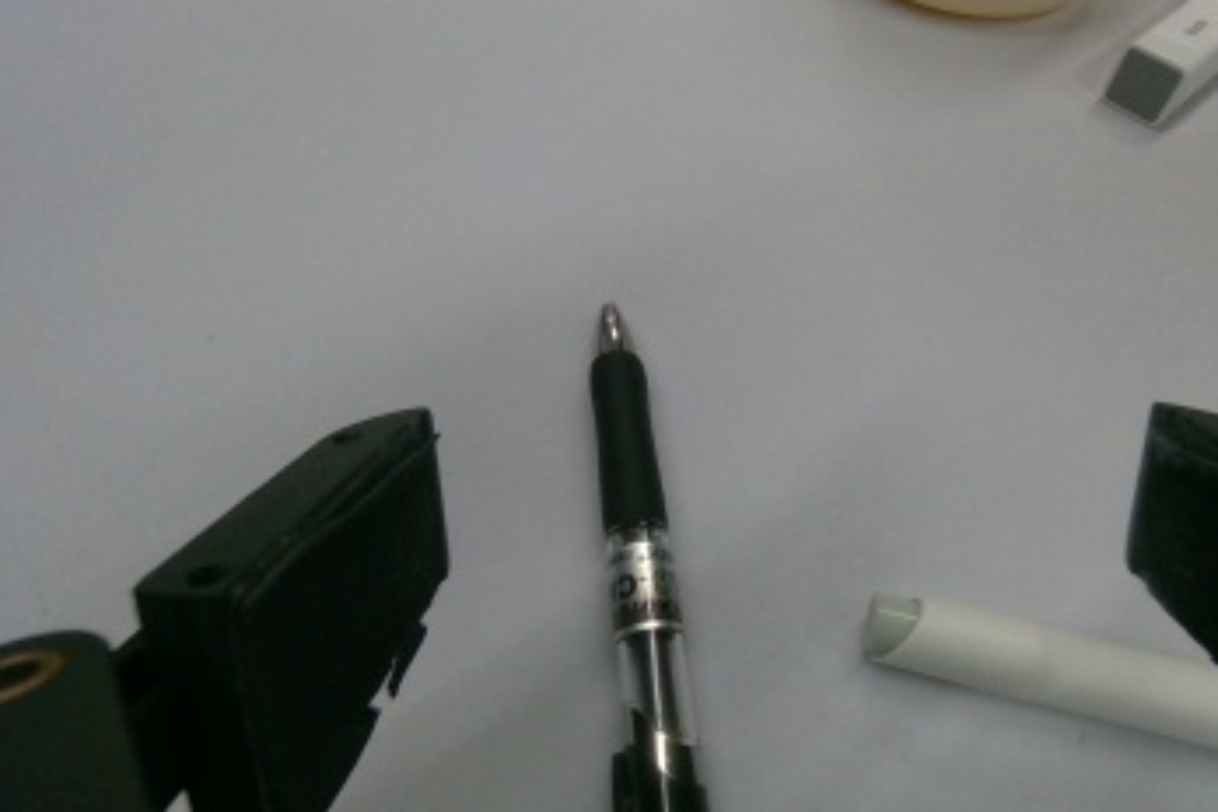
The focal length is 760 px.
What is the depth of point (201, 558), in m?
0.061
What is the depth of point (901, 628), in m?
0.128
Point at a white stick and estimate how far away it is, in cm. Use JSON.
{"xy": [1058, 670], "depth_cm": 12.6}
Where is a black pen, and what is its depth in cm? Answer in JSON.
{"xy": [638, 551], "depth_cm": 13.3}
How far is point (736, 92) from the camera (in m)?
0.225
